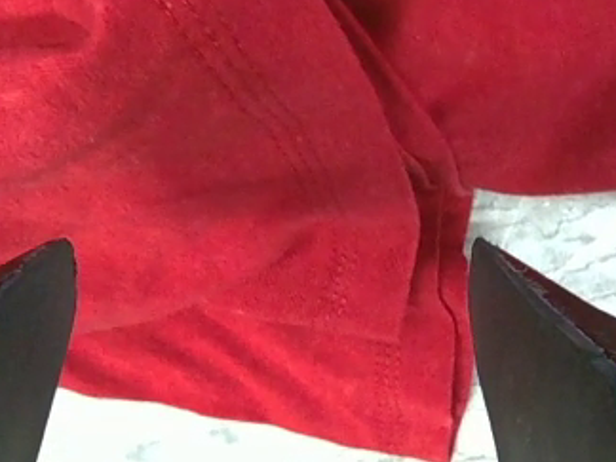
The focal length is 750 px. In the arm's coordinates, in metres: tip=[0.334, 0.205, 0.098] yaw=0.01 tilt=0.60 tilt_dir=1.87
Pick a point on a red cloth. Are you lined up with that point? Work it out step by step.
Red cloth: at (213, 16)
Going straight down, the gripper lands at: (299, 208)
Gap right in the picture ≈ -0.007 m
Gap up in the picture ≈ 0.049 m
Picture right, in the arm's axes = (cos(yaw), sin(yaw)) = (cos(0.01), sin(0.01)) = (1.000, 0.010)
Picture up, in the arm's axes = (-sin(yaw), cos(yaw)) = (-0.010, 1.000)
Move = gap right * picture right + gap up * picture up = -0.007 * (1.000, 0.010) + 0.049 * (-0.010, 1.000) = (-0.007, 0.049) m
Target = tip + move = (0.334, 0.205) + (-0.007, 0.049) = (0.327, 0.254) m
Distance to move = sqrt((-0.007)^2 + 0.049^2) = 0.049 m
Lined up (within 0.02 m)? 0.049 >= 0.02, so no
